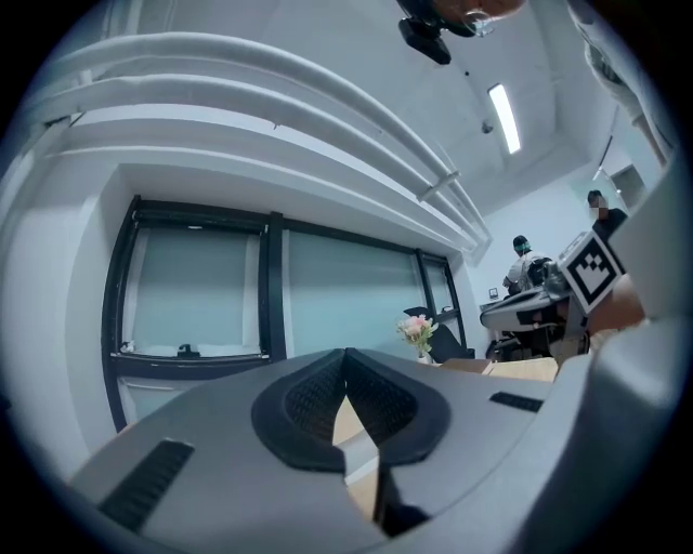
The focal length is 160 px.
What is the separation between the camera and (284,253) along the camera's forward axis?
41.45 inches

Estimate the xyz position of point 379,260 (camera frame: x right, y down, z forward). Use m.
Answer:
(0.336, -0.124, 1.585)

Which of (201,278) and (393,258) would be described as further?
(393,258)

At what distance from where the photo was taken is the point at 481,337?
2.077 m

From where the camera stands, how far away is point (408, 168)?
1035 millimetres

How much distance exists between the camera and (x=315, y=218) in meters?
1.126

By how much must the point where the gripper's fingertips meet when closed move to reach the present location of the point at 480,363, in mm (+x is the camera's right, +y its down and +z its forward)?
(576, 340, 423)

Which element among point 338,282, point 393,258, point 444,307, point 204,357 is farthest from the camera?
point 444,307

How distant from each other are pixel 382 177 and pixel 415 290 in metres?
1.266

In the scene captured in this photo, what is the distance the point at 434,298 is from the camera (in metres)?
2.020

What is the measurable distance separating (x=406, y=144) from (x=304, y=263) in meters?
1.030

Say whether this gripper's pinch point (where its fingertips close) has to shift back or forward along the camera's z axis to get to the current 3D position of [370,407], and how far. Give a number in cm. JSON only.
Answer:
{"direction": "back", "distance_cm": 3.0}

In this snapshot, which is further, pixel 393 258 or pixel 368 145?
pixel 393 258

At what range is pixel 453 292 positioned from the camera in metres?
2.385

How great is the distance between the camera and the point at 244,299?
84.2 centimetres

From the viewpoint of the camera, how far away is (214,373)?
585 mm

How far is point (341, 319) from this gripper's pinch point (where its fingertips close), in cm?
108.6

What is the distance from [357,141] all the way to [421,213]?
1.109 metres

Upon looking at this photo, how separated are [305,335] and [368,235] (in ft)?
3.361

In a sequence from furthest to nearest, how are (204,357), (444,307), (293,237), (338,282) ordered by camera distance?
1. (444,307)
2. (338,282)
3. (293,237)
4. (204,357)

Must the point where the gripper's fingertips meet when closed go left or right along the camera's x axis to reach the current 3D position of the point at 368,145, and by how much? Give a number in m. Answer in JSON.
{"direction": "right", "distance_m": 0.131}

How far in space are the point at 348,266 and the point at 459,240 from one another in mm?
2241

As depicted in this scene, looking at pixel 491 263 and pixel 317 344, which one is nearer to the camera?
pixel 317 344

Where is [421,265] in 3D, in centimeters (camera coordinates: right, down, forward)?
(94.8, -8.8, 191.6)

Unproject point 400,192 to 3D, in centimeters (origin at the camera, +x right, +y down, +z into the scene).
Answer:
(47.5, -70.4, 129.6)

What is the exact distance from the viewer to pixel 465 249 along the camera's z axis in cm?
262.9

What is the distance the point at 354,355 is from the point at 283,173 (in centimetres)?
102.2
